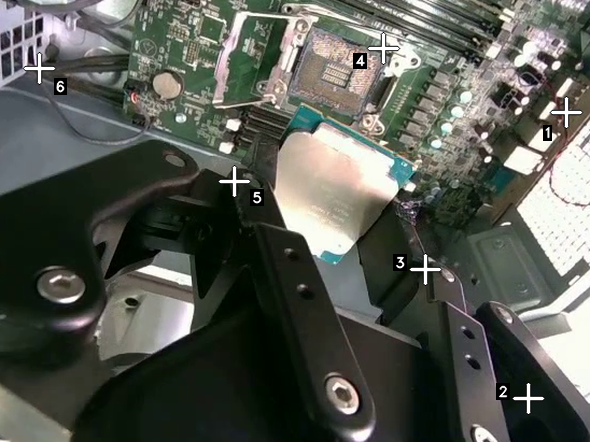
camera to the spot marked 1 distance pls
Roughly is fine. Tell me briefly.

Close to 30 cm.

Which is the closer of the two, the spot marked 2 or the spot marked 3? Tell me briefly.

Looks like the spot marked 2.

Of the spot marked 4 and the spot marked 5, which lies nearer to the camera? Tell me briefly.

It looks like the spot marked 5 is nearer.

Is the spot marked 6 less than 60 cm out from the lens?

Yes.

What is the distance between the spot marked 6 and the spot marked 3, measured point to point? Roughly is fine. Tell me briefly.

My estimate is 32 cm.

